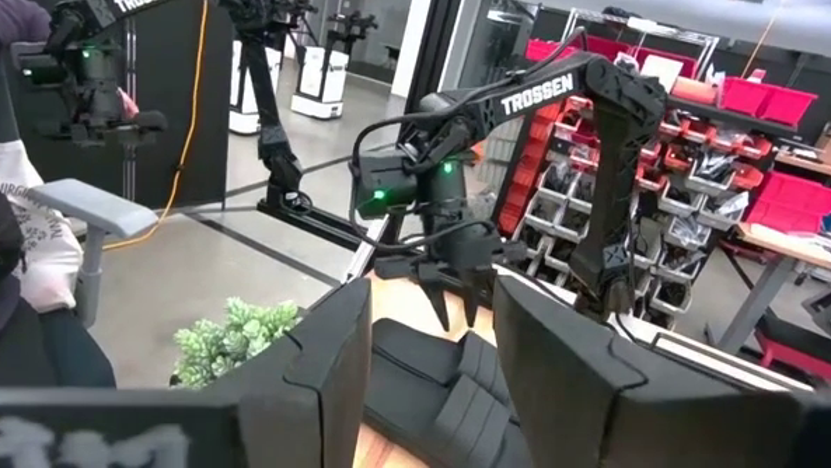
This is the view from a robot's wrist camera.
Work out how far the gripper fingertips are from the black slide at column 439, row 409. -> It measures 434 mm.
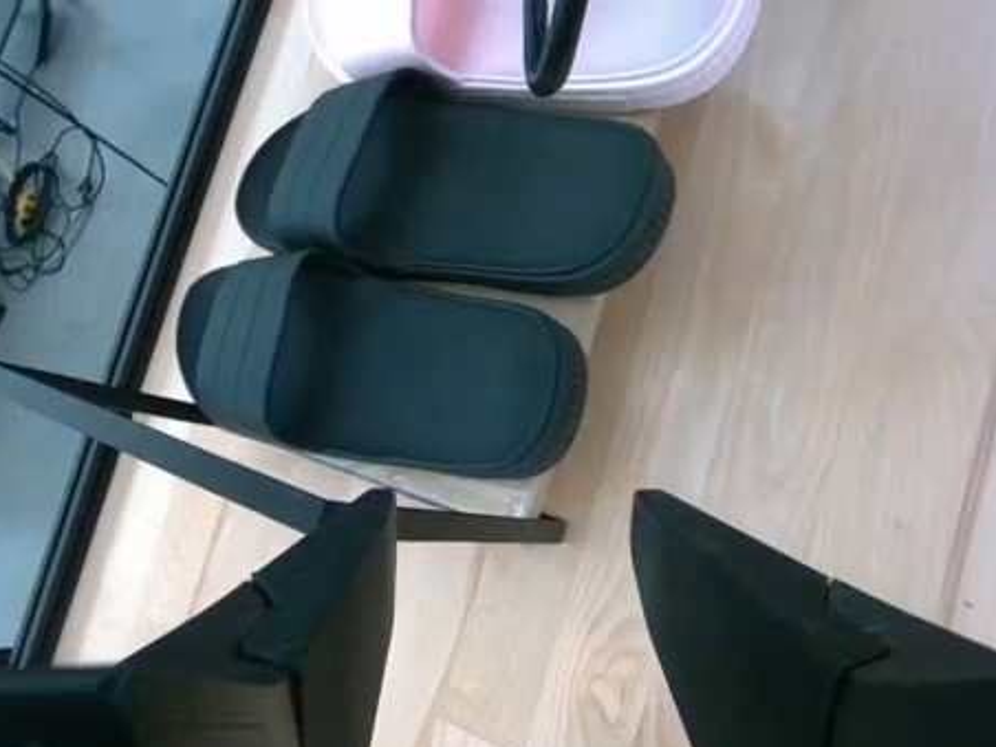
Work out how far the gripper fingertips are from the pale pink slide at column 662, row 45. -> It measures 256 mm.
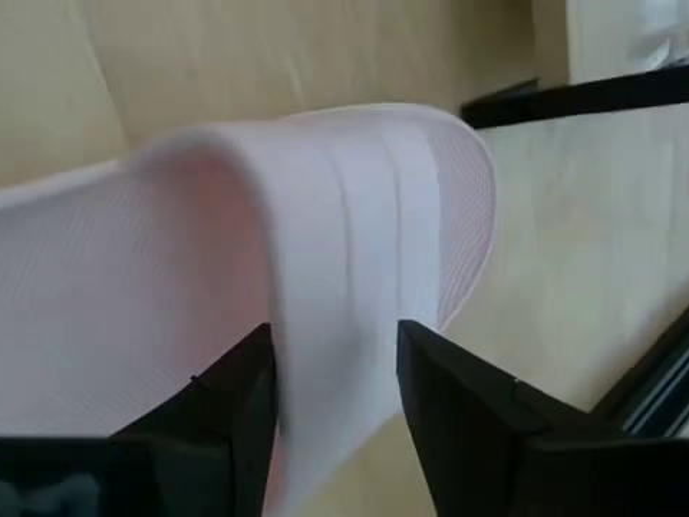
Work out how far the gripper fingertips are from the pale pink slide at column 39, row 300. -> It measures 80 mm.
